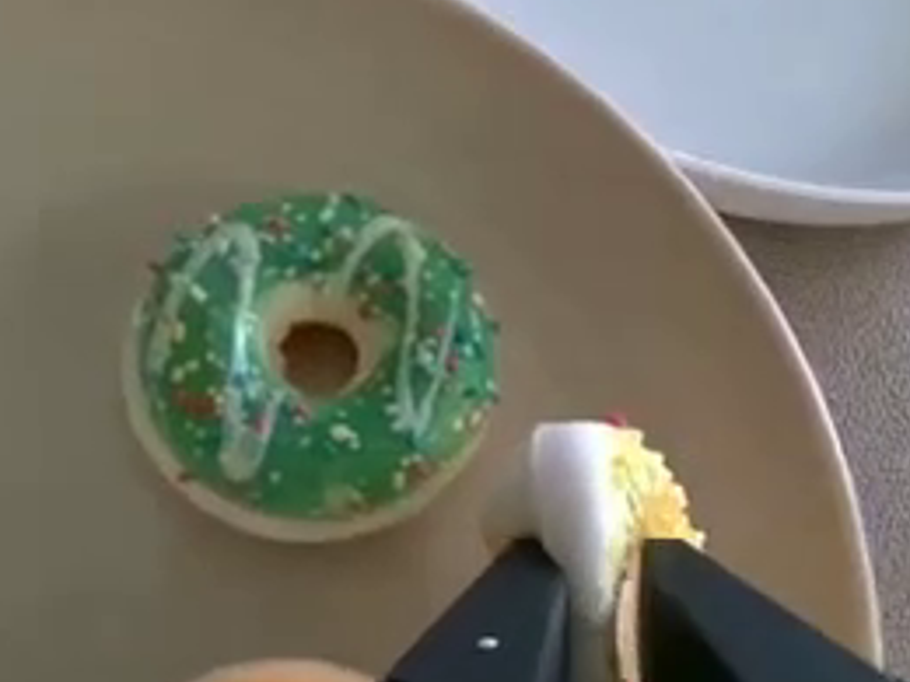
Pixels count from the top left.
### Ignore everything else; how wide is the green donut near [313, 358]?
4.8 centimeters wide.

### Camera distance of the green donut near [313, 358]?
15.8 centimeters or so.

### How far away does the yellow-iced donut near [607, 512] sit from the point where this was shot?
Around 10.3 centimeters.

